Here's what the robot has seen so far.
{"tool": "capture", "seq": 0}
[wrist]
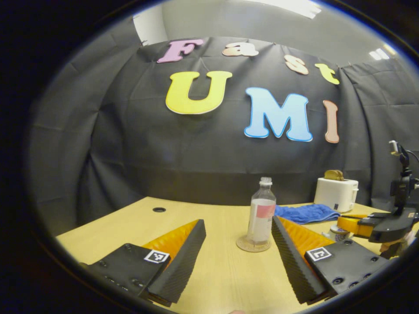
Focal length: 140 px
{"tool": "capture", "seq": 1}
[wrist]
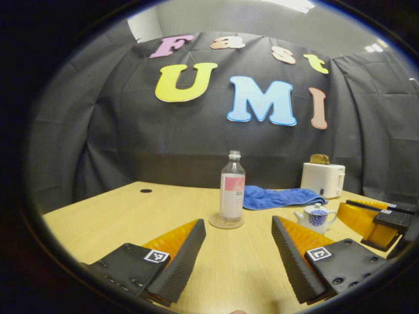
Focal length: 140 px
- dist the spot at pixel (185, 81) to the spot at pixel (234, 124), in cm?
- about 39.8 cm
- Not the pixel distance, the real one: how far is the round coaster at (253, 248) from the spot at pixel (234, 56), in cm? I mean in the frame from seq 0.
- about 109.1 cm
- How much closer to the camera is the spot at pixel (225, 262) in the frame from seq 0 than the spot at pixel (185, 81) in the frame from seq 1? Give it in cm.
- 43.7 cm
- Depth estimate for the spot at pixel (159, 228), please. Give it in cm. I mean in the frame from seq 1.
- about 29.7 cm
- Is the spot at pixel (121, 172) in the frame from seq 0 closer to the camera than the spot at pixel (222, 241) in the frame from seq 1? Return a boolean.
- false
